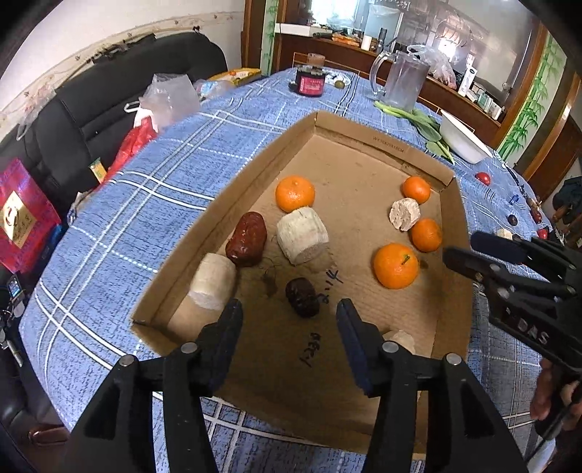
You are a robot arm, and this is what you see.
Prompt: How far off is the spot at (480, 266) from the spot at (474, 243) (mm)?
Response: Roughly 62 millimeters.

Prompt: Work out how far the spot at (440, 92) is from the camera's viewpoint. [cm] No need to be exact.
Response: About 62 centimeters from the camera.

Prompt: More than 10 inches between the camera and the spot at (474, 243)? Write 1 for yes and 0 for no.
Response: 0

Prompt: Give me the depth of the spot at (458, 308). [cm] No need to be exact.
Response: Estimated at 14 centimeters.

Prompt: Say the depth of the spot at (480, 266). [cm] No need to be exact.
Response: Close to 11 centimeters.

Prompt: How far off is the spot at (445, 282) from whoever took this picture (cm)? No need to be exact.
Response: That's 17 centimeters.

